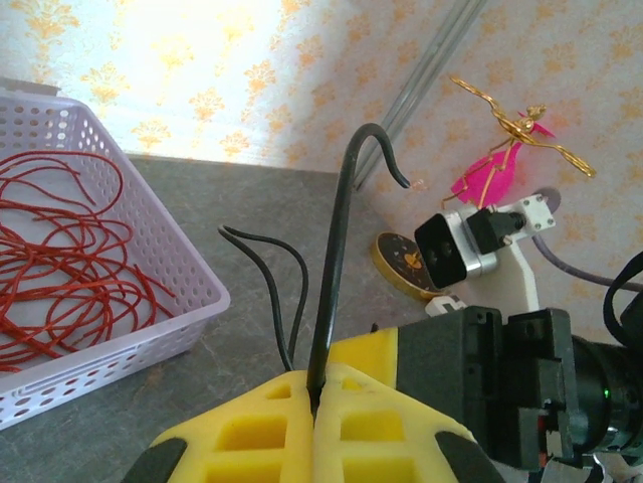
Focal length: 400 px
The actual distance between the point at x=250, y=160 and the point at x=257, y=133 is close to 2.2 inches.
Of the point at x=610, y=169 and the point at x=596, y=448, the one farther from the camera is the point at x=610, y=169.
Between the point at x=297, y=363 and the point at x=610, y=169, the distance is 22.1 inches.
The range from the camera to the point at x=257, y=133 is 27.5 inches.
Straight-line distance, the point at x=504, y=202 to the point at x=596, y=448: 23.7 inches.
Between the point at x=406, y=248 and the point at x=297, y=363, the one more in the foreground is the point at x=297, y=363.
